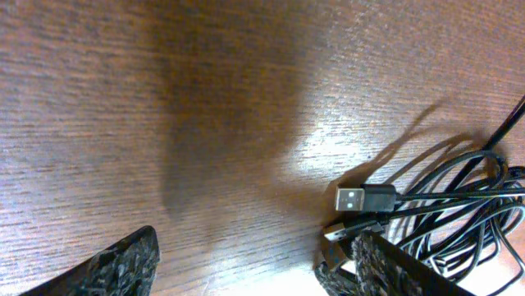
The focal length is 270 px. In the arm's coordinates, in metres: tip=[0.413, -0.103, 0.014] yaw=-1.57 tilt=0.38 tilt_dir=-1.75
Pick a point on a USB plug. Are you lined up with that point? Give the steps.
USB plug: pixel (353, 199)
Going straight down, the gripper lands at: (240, 200)
Error right in the picture ≈ 0.060 m
Error up in the picture ≈ -0.015 m
Picture right, in the arm's axes = (cos(yaw), sin(yaw)) = (cos(-1.57), sin(-1.57)) = (0.001, -1.000)
Picture up, in the arm's axes = (-sin(yaw), cos(yaw)) = (1.000, 0.001)
Move = error right × picture right + error up × picture up = 0.060 × (0.001, -1.000) + (-0.015) × (1.000, 0.001) = (-0.015, -0.060) m
New position = tip + move = (0.413, -0.103) + (-0.015, -0.060) = (0.398, -0.163) m
Length of the move = √((-0.015)² + (-0.060)²) = 0.062 m
Lined up (within 0.02 m)? 0.062 ≥ 0.02, so no
